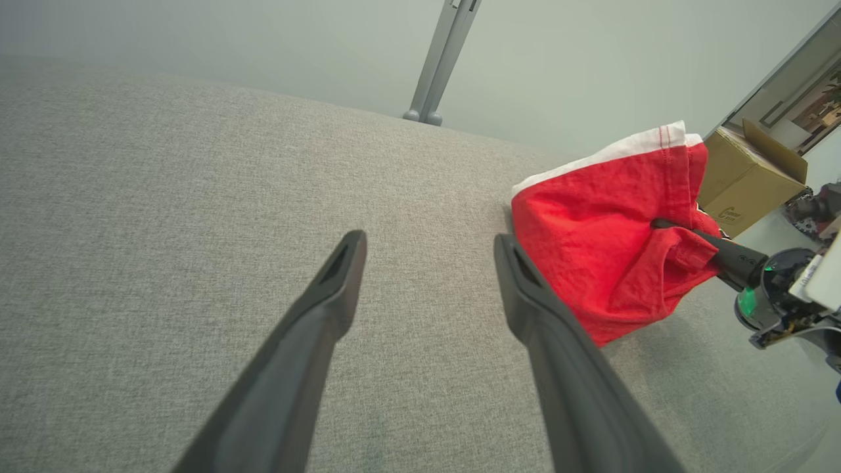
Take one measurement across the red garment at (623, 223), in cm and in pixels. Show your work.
Real span ≈ 13.8 cm
Opposite edges: (596, 154), (662, 318)
Apparent span = √((662 - 596)² + (318 - 154)²) = 177 px
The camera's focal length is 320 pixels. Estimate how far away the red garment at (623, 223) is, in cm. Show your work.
Depth = focal length × real span / apparent span = 320 × 13.8 / 177 = 24.9 cm
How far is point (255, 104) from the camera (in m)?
0.324
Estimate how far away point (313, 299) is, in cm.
8.0
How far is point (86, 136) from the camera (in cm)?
22.3
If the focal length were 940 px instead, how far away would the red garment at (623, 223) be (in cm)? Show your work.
Depth = focal length × real span / apparent span = 940 × 13.8 / 177 = 73.3 cm
